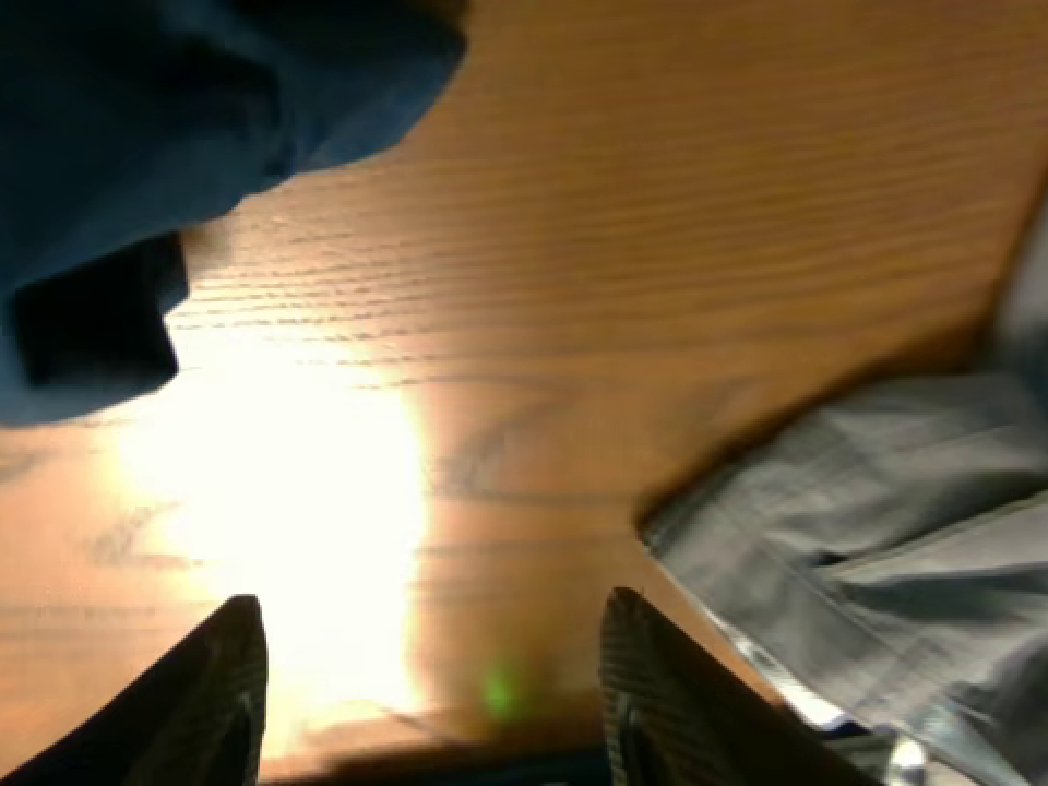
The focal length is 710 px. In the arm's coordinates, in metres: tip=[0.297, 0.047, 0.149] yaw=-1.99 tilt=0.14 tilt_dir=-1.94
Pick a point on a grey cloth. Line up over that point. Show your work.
Grey cloth: at (902, 546)
Going straight down, the gripper lands at: (366, 297)
Gap right in the image ≈ 0.214 m
Gap up in the image ≈ -0.104 m
Image right, in the arm's axes = (cos(yaw), sin(yaw)) = (cos(-1.99), sin(-1.99)) = (-0.407, -0.913)
Image up, in the arm's axes = (-sin(yaw), cos(yaw)) = (0.913, -0.407)
Move = gap right × image right + gap up × image up = 0.214 × (-0.407, -0.913) + (-0.104) × (0.913, -0.407) = (-0.182, -0.153) m
New position = tip + move = (0.297, 0.047) + (-0.182, -0.153) = (0.115, -0.106) m
Length of the move = √((-0.182)² + (-0.153)²) = 0.238 m
Lined up to begin with (within 0.02 m)? 0.238 ≥ 0.02, so no
